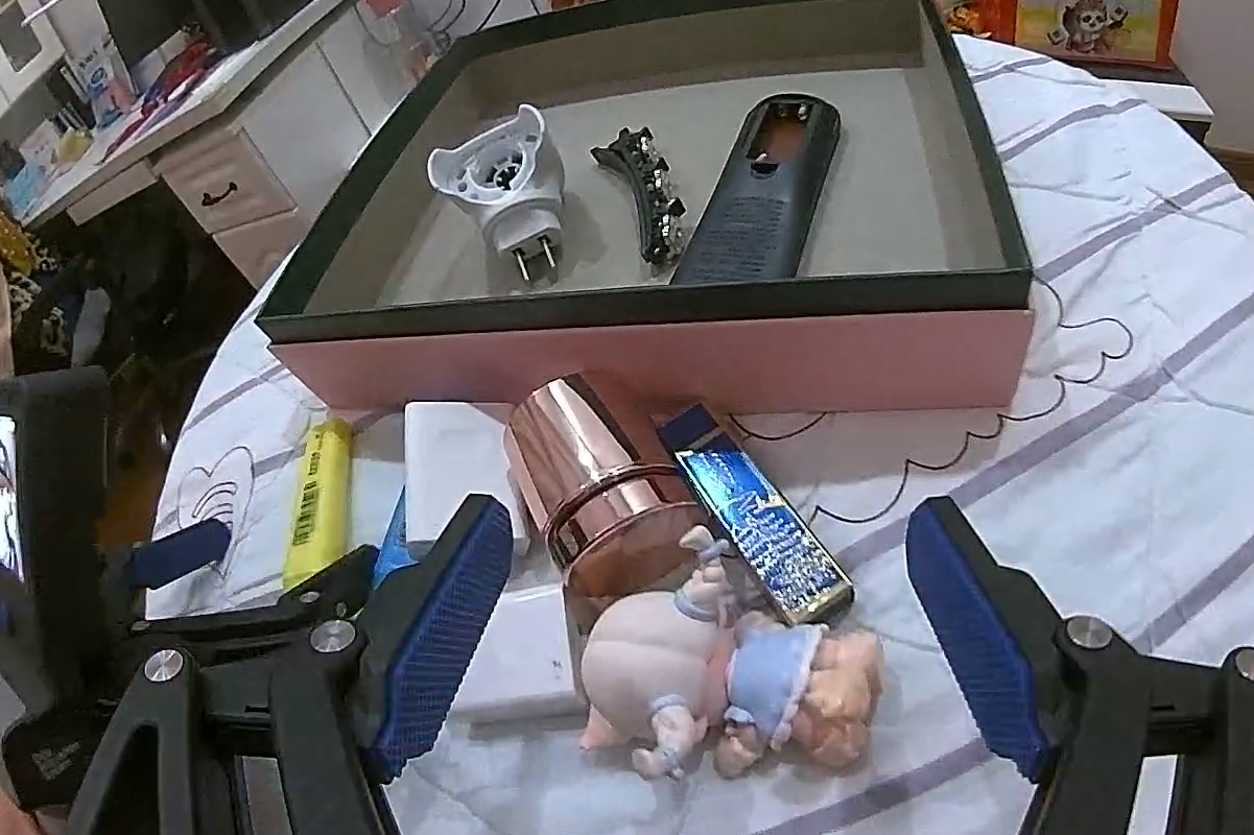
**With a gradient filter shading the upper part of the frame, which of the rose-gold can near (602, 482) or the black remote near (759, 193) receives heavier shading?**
The black remote.

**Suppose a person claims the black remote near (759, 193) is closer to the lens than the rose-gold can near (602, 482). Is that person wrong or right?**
Wrong.

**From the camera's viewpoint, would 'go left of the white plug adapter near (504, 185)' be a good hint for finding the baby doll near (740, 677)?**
No.

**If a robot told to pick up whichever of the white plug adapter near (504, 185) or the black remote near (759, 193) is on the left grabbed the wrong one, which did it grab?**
The black remote.

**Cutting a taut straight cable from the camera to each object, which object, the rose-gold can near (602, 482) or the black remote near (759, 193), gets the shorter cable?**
The rose-gold can.

